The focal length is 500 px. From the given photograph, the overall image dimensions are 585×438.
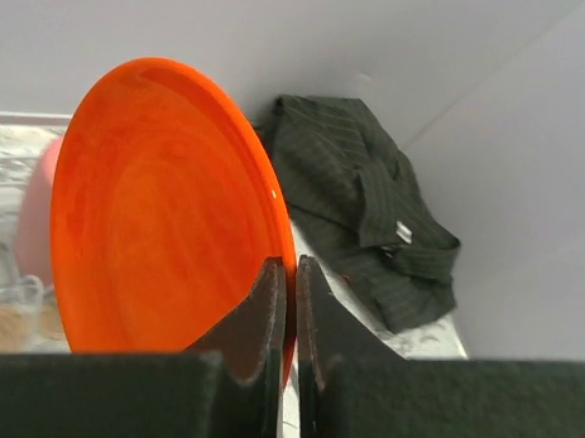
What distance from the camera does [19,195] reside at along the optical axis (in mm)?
397

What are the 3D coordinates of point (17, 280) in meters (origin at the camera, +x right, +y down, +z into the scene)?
(-0.202, 0.045, 0.365)

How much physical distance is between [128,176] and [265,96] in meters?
0.380

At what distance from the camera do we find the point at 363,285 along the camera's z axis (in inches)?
21.39

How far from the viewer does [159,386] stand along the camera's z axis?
0.033m

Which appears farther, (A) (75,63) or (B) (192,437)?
(A) (75,63)

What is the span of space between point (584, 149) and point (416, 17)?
9.84 inches

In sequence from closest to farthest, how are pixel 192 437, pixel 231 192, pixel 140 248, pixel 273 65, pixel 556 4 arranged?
pixel 192 437 < pixel 231 192 < pixel 140 248 < pixel 273 65 < pixel 556 4

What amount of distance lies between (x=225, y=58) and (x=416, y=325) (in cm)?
35.5

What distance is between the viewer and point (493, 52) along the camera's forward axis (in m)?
0.615

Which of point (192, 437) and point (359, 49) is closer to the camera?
point (192, 437)

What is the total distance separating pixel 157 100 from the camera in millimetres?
182

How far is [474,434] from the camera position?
31 millimetres

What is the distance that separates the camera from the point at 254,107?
573mm

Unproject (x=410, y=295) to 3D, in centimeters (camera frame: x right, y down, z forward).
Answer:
(13.5, 8.8, 57.1)

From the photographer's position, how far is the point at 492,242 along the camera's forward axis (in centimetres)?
64.7

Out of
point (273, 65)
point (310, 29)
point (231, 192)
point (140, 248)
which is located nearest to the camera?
point (231, 192)

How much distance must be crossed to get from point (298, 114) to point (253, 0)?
0.141 m

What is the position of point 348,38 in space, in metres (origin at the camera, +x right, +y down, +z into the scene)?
(0.059, -0.191, 0.518)

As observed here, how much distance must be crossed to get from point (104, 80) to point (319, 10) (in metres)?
0.330

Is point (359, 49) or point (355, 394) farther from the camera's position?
point (359, 49)

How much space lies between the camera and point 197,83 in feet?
0.510

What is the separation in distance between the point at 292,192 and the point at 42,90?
10.30 inches
